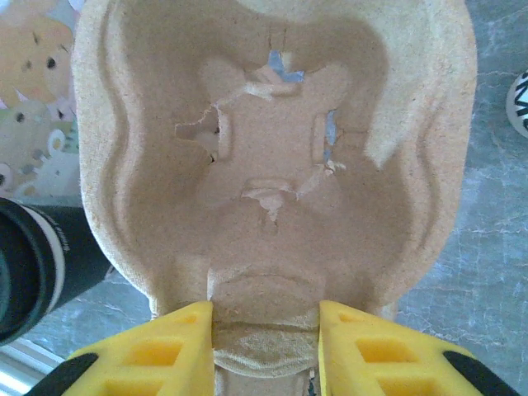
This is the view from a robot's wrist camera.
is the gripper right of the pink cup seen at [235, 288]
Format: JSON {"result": null}
